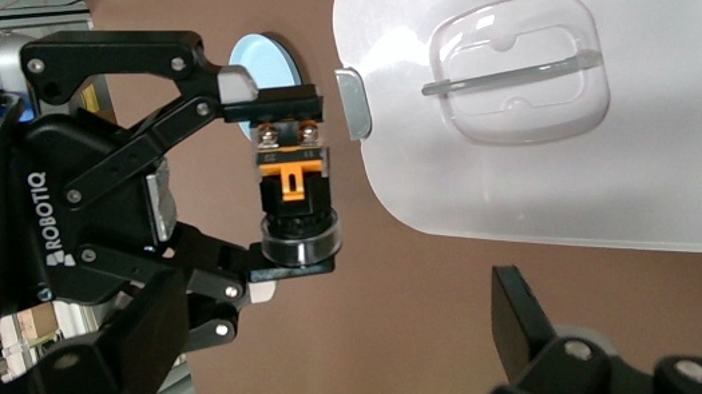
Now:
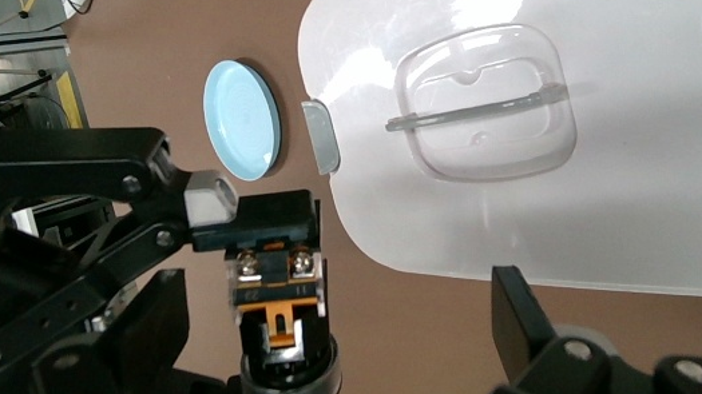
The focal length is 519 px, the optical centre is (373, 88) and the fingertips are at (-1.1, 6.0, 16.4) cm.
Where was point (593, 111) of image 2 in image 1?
[626, 77]
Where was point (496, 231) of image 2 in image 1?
[523, 193]
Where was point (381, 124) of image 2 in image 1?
[415, 90]
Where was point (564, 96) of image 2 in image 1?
[599, 62]
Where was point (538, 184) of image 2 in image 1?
[567, 148]
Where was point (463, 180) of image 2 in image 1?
[493, 144]
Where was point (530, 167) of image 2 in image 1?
[561, 131]
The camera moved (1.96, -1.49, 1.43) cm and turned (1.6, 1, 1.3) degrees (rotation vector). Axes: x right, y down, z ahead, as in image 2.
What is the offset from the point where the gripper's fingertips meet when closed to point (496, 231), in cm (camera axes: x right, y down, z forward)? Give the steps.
Match in image 1: (523, 193)
Lens distortion: small
With the camera's turn undone = (523, 193) rotated by (-1.6, -1, -1.3) degrees = (517, 204)
Parallax in y = 204 - 231 = -27 px
Pixels from centre = 204 - 88 = 116 px
Depth = (focal length * move down - pixels from centre * move ahead) / parallax = (519 * (-1.49) - 116 * 1.43) / (-27) = (-773.31 - 165.88) / (-27) = -939.19 / (-27) = 34.8 cm
Right of the camera = (x - centre x) * depth / focal length = (496 - 373) * 34.8 / 519 = 8.2 cm
Down from the camera = (y - centre y) * depth / focal length = (231 - 88) * 34.8 / 519 = 9.6 cm
Offset = (right, down, depth) - fingertips = (8.2, 9.6, 34.8) - (-1.1, 6.0, 16.4) = (9.3, 3.6, 18.4) cm
Between the fingers? no
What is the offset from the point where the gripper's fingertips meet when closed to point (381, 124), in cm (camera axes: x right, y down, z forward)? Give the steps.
Match in image 1: (415, 90)
Lens distortion: small
With the camera's turn undone = (415, 90) rotated by (-1.6, -1, -1.3) degrees = (406, 104)
Parallax in x = 406 - 381 = 25 px
Pixels from centre = 406 - 373 = 33 px
Depth = (focal length * move right - pixels from centre * move ahead) / parallax = (519 * 1.96 - 33 * 1.43) / 25 = (1017.24 - 47.19) / 25 = 970.05 / 25 = 38.8 cm
Right of the camera = (x - centre x) * depth / focal length = (381 - 373) * 38.8 / 519 = 0.6 cm
Down from the camera = (y - centre y) * depth / focal length = (124 - 88) * 38.8 / 519 = 2.7 cm
Offset = (right, down, depth) - fingertips = (0.6, 2.7, 38.8) - (-1.1, 6.0, 16.4) = (1.7, -3.3, 22.4) cm
Between the fingers? no
